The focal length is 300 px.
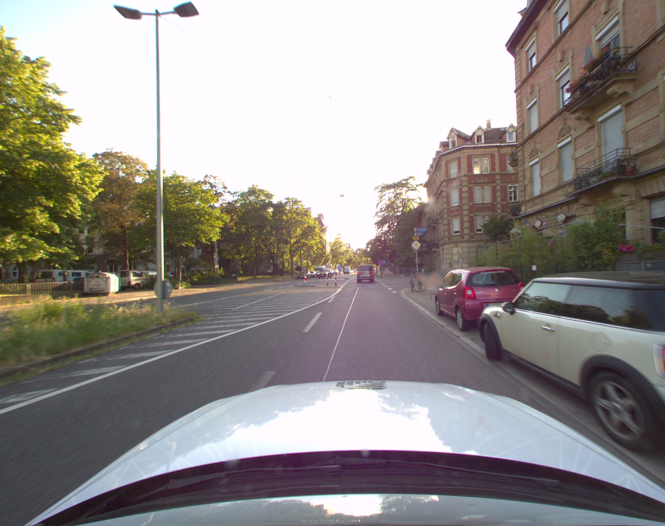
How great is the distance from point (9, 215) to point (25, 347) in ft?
62.0

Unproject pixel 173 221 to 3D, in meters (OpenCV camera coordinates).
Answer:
(-14.57, -3.81, 29.66)

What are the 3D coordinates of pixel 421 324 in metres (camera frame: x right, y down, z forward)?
(2.34, 1.59, 7.78)

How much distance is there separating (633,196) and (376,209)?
49.4 metres

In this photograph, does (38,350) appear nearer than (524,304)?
No

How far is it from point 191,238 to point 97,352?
2623 centimetres

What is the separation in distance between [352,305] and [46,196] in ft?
71.9

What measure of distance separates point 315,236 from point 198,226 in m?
26.4

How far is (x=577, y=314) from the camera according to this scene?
9.98 ft

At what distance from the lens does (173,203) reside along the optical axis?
3075cm

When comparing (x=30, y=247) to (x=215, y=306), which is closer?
(x=215, y=306)

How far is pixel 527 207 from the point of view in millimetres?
18206

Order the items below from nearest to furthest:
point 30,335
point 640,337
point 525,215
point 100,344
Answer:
point 640,337 → point 30,335 → point 100,344 → point 525,215

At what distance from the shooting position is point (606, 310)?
2.65 meters

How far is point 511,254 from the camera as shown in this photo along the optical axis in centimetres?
1436

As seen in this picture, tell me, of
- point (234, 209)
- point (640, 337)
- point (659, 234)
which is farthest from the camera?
point (234, 209)

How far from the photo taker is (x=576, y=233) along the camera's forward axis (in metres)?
9.32

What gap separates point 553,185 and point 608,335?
16.7 m

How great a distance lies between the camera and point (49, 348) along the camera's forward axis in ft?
18.0

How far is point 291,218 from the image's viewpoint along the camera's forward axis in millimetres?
55238

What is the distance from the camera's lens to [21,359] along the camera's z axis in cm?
504

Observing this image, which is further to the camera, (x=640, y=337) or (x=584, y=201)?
(x=584, y=201)

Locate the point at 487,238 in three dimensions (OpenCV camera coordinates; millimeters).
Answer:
(18623, -2832, 34936)
